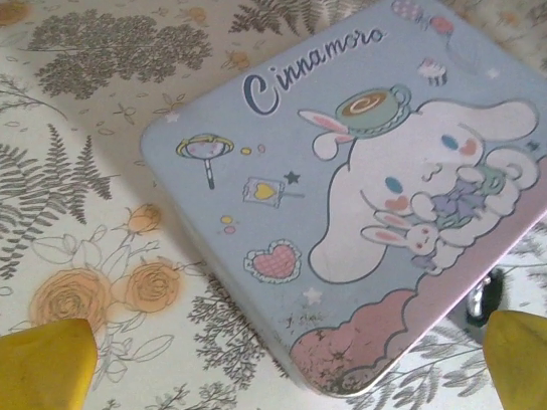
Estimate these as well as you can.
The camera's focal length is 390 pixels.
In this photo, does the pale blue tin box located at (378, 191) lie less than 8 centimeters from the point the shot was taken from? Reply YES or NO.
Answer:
NO.
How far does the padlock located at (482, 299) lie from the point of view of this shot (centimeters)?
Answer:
~18 centimeters.
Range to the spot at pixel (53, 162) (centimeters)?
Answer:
~24 centimeters.
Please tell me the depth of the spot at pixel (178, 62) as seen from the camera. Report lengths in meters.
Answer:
~0.28 meters.
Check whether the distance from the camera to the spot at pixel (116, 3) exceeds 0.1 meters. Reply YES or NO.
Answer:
YES.
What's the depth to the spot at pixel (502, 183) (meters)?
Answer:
~0.16 meters.
